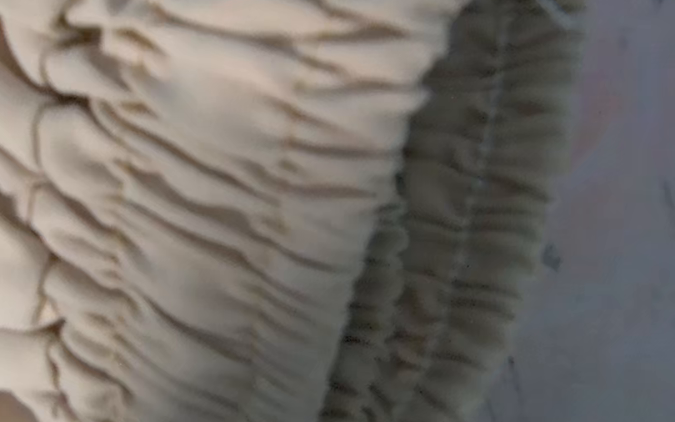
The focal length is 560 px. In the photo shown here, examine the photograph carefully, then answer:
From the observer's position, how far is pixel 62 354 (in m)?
0.079

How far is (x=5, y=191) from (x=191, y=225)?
0.107ft

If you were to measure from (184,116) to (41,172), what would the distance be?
0.086 ft

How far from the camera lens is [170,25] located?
0.062 m

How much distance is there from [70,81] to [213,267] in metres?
0.029

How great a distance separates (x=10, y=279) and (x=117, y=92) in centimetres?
3.5

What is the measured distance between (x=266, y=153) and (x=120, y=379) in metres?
0.036

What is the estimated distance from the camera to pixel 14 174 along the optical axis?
74 mm

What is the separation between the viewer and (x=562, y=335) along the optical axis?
11.0cm

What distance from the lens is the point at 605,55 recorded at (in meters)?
0.103

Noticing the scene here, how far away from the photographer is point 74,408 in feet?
0.256

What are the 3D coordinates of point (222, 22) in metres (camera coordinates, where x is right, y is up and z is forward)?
(-0.013, 0.020, 0.061)

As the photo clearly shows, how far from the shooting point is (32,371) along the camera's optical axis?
0.279ft

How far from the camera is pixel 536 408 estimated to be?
11.2 cm

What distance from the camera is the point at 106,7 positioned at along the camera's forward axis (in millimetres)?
64

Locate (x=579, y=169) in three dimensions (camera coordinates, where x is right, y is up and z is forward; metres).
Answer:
(0.038, 0.007, 0.106)

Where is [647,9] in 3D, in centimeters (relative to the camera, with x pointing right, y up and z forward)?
(4.7, 3.0, 10.1)
